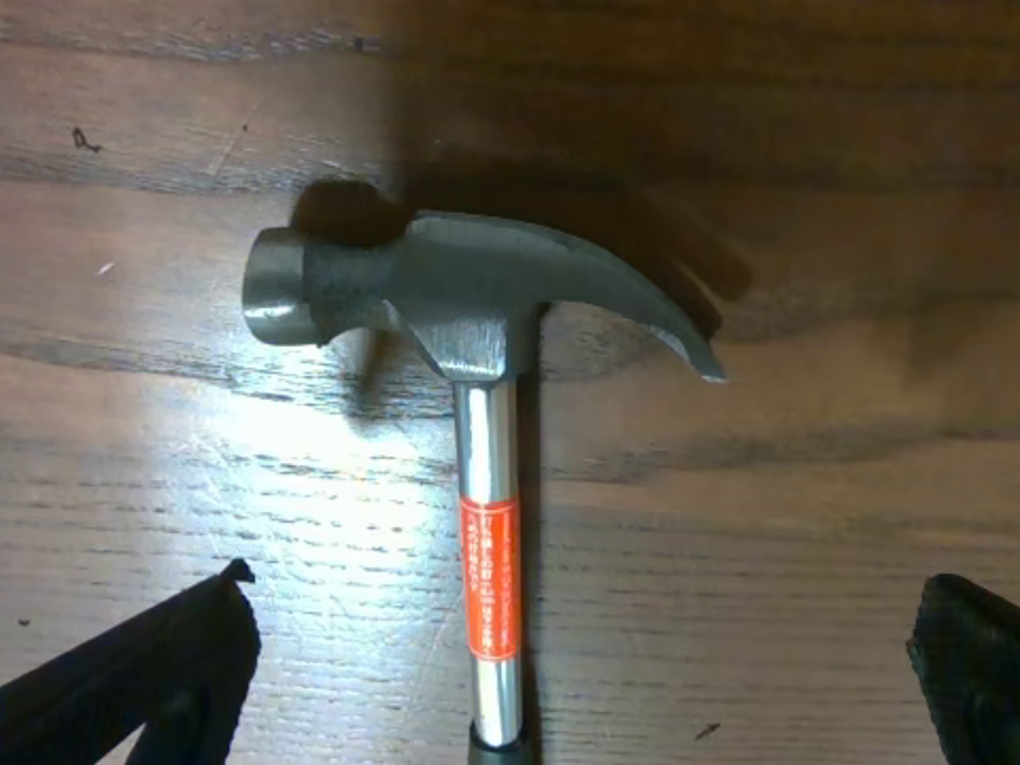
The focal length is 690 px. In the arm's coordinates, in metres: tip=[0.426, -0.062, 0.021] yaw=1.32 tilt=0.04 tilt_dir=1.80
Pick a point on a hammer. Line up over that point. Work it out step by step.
Hammer: pixel (453, 285)
Spot straight below the gripper: (571, 502)
Gap right in the image ~ -0.015 m
Gap up in the image ~ 0.044 m
Image right, in the arm's axes = (cos(yaw), sin(yaw)) = (cos(1.32), sin(1.32)) = (0.248, 0.969)
Image up, in the arm's axes = (-sin(yaw), cos(yaw)) = (-0.969, 0.248)
Move = gap right * image right + gap up * image up = -0.015 * (0.248, 0.969) + 0.044 * (-0.969, 0.248) = (-0.046, -0.004) m
Target = tip + move = (0.426, -0.062) + (-0.046, -0.004) = (0.380, -0.066) m
Distance to move = sqrt((-0.046)**2 + (-0.004)**2) = 0.046 m
Lined up already (within 0.02 m)? 0.046 >= 0.02, so no
